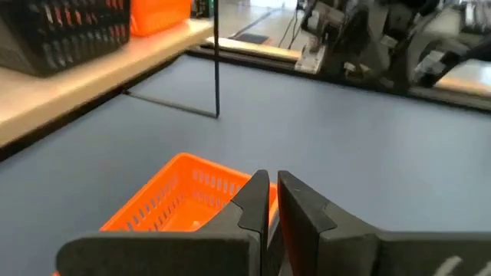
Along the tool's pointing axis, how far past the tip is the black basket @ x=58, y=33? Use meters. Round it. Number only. 0.09
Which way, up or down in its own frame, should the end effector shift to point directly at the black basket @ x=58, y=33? up
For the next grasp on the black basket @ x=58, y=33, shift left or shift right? left
